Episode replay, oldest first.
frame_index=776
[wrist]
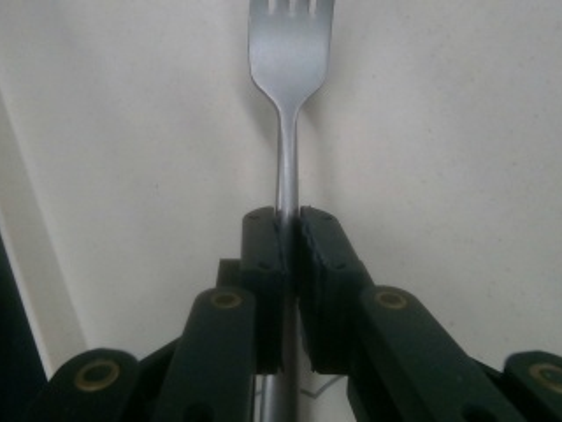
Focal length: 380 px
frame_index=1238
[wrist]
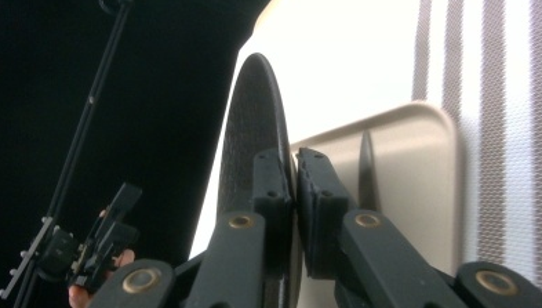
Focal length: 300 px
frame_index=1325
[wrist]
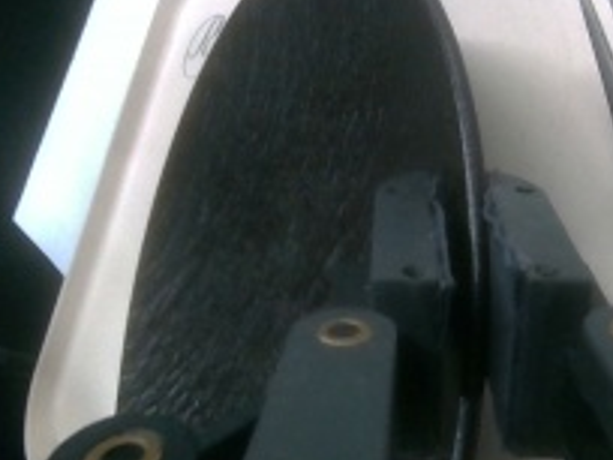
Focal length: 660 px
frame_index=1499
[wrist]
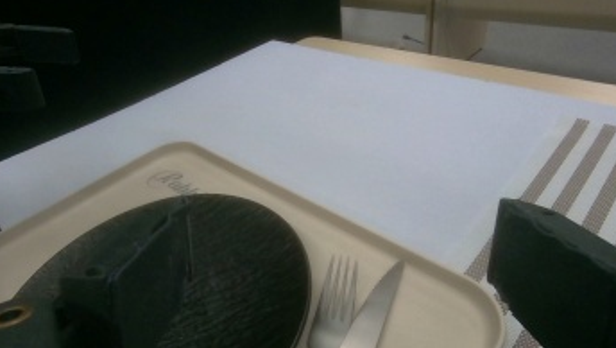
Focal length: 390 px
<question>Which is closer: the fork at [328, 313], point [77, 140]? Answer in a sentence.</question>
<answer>The fork at [328, 313] is closest.</answer>
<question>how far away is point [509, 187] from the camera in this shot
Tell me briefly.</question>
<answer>32.9 cm, roughly.</answer>
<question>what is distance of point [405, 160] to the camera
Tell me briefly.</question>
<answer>Maybe 37.9 cm.</answer>
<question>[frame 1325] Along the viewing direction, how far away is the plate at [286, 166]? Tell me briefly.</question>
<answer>About 20.4 cm.</answer>
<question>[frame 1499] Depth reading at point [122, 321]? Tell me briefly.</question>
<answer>Roughly 6.4 cm.</answer>
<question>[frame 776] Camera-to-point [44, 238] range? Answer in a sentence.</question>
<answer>I'd say 13.7 cm.</answer>
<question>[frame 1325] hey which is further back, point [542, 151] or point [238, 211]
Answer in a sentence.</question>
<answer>Point [238, 211] is the more distant one.</answer>
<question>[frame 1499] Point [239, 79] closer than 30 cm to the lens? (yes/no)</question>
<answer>No.</answer>
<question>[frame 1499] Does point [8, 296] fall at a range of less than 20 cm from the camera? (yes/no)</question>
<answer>No.</answer>
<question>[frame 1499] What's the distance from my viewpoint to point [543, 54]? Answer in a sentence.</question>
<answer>Point [543, 54] sits about 215.1 cm away.</answer>
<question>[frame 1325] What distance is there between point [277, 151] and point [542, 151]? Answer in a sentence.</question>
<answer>It comes to 9.1 cm.</answer>
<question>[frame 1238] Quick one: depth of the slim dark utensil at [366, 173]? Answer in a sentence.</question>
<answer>The slim dark utensil at [366, 173] sits about 22.6 cm away.</answer>
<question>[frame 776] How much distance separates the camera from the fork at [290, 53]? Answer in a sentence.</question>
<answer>Its depth is about 9.2 cm.</answer>
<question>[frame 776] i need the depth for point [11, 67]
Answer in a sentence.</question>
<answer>I'd say 14.8 cm.</answer>
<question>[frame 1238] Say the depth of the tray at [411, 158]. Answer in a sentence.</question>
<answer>It's roughly 19.6 cm from the lens.</answer>
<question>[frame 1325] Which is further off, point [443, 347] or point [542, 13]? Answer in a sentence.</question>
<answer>It's point [542, 13].</answer>
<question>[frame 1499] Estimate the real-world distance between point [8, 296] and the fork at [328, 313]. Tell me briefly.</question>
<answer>roughly 25.0 cm</answer>
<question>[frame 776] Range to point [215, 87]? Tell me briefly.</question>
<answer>About 13.4 cm from the camera.</answer>
